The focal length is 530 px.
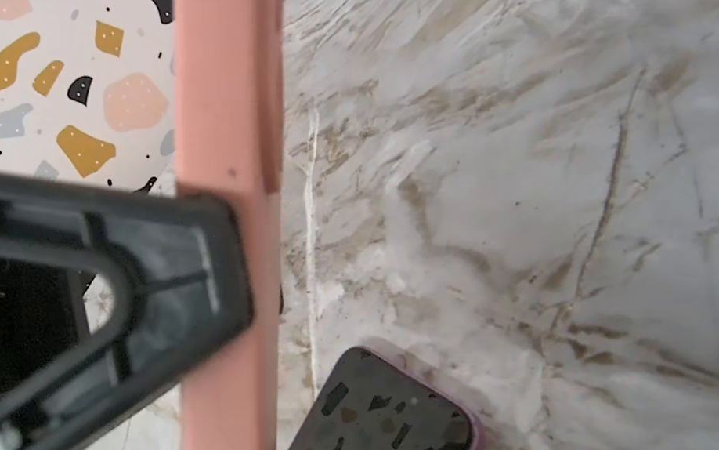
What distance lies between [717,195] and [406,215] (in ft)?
0.368

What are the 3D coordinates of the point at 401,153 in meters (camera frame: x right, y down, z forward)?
(0.018, -0.033, 0.290)

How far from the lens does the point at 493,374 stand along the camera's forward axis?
0.678ft

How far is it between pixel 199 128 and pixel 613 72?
0.218m

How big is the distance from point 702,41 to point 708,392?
121 mm

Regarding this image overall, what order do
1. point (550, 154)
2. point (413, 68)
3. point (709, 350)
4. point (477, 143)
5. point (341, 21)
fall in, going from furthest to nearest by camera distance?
point (341, 21) > point (413, 68) > point (477, 143) > point (550, 154) > point (709, 350)

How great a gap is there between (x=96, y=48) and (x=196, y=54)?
1.541 feet

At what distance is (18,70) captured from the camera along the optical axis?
42.1 centimetres

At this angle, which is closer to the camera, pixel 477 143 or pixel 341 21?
pixel 477 143

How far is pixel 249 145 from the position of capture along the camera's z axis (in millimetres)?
65

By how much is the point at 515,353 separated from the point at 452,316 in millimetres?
30

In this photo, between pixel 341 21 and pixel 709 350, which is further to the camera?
pixel 341 21

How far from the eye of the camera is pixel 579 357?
19.5 cm

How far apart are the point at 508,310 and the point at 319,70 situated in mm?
219

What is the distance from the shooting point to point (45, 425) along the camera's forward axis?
0.055 metres

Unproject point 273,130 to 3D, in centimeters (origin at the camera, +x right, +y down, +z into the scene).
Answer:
(-1.1, -1.1, 6.7)

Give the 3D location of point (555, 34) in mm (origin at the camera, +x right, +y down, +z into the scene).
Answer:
(81, -77, 272)

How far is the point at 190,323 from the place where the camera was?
0.061m

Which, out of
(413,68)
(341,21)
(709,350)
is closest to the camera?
(709,350)

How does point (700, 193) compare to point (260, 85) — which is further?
point (700, 193)

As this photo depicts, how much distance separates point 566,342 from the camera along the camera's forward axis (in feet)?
0.654

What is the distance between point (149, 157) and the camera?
0.511 metres

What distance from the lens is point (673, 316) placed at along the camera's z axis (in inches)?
7.39
